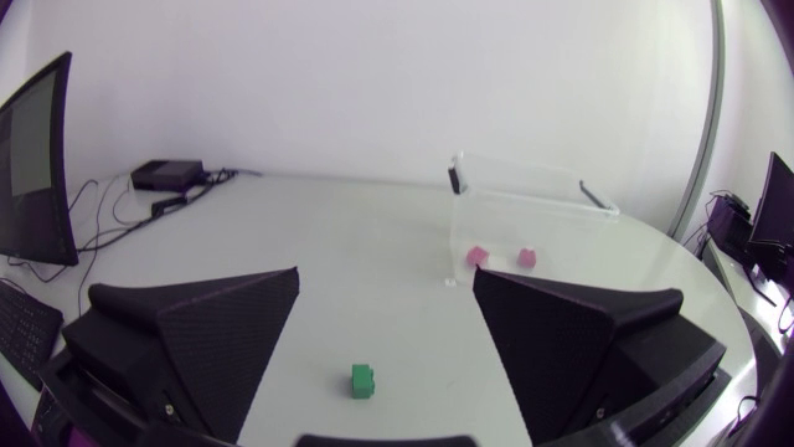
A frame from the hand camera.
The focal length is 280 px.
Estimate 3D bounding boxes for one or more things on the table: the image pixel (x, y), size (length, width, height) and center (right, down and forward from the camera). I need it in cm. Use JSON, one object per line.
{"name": "green block", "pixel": [362, 384], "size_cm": [3.0, 2.3, 3.4], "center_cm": [-3.7, 18.1, 27.9]}

